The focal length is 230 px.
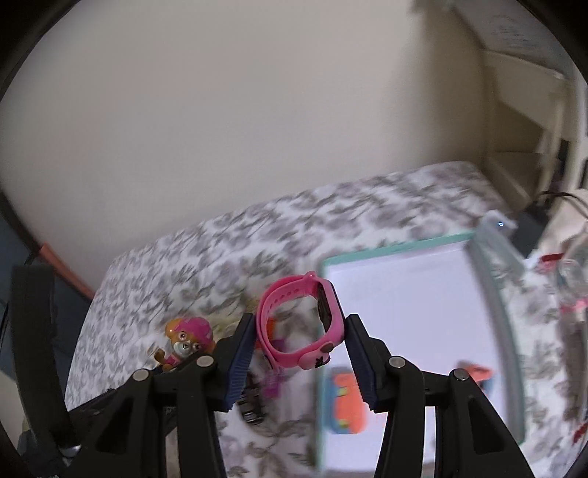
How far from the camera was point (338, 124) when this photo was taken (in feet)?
1.262

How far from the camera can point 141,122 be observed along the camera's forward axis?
0.367m

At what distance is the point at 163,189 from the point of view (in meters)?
0.515

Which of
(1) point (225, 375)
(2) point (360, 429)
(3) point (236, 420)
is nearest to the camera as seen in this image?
(1) point (225, 375)

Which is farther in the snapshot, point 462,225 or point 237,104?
point 237,104

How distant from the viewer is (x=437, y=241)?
270 millimetres

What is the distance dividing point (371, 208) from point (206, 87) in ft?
1.329

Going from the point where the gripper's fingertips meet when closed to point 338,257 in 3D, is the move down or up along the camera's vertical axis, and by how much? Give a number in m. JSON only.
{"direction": "up", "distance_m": 0.038}

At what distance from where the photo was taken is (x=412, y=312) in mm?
248

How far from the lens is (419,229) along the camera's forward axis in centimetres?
31.9

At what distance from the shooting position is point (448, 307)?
232 millimetres

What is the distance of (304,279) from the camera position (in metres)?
0.138

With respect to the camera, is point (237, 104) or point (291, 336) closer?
point (291, 336)

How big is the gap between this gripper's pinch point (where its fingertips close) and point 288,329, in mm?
179

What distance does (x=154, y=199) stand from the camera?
53.7cm

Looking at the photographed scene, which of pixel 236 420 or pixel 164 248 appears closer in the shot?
pixel 236 420

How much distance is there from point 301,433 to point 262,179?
1.570 feet

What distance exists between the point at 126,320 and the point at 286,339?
45.1cm

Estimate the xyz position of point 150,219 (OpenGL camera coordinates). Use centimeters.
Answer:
(-46.0, 12.3, -59.2)

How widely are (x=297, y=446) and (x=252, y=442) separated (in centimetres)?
6.0

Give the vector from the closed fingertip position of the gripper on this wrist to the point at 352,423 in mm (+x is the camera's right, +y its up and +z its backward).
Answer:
(54, -127, -50)

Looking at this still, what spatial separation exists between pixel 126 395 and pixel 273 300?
0.094 m

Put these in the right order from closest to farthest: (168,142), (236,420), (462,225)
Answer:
1. (236,420)
2. (462,225)
3. (168,142)

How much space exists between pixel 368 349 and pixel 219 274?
374mm

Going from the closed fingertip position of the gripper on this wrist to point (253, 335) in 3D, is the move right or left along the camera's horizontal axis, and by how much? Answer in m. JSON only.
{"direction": "left", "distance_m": 0.024}

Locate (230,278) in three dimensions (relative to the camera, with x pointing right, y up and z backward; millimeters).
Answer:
(-122, -35, -395)

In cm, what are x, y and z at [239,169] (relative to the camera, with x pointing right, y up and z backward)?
(-13.2, 20.1, -47.0)
